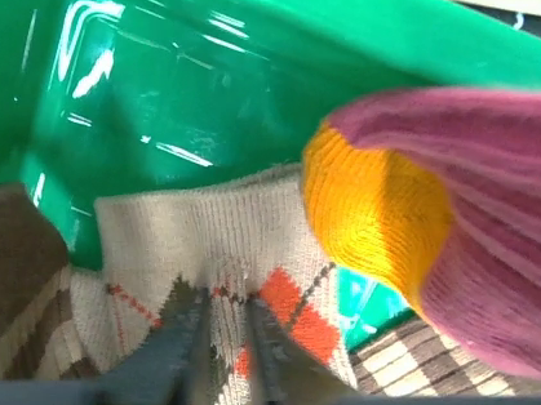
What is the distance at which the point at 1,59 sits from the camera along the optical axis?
4.71 inches

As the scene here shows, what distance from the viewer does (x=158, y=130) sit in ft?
0.47

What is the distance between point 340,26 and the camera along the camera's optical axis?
8.5 centimetres

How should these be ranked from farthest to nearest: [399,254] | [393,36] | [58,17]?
[58,17] > [399,254] > [393,36]

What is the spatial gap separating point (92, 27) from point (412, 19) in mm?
90

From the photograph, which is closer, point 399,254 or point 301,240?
point 399,254

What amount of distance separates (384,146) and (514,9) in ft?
0.21

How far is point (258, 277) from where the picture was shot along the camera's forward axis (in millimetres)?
138

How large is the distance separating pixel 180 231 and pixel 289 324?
0.132 ft

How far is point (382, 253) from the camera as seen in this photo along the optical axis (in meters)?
0.11

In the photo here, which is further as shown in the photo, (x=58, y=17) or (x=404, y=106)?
(x=58, y=17)

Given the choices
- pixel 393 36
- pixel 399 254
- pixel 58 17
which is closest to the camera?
pixel 393 36

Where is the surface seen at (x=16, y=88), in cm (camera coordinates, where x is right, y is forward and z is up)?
(-6.6, 12.9, 3.0)

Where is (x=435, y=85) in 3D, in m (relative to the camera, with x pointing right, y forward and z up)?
(0.028, 0.089, 0.020)

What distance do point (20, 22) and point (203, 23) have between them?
0.04m

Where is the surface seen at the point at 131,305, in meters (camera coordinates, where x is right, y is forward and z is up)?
(-0.041, 0.142, -0.030)

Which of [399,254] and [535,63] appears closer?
[535,63]

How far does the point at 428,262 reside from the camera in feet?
0.35

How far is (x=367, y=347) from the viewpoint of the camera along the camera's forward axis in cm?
15.0

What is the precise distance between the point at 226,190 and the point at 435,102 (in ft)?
0.22

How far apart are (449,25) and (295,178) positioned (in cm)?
6.1

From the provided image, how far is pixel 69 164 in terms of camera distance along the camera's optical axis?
0.478 feet

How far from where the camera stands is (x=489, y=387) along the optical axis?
14.3 centimetres
